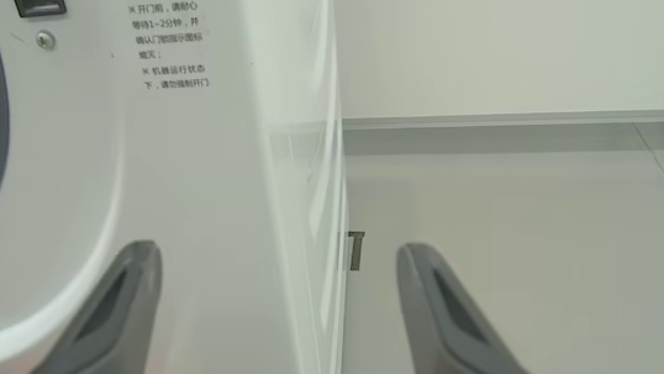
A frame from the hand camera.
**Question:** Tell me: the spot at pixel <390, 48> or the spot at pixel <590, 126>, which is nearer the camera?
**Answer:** The spot at pixel <390, 48>.

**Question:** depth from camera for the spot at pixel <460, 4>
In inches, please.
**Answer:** 36.0 inches.

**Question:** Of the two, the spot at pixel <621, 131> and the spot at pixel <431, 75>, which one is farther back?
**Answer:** The spot at pixel <621, 131>.

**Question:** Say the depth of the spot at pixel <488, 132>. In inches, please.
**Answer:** 45.3 inches.

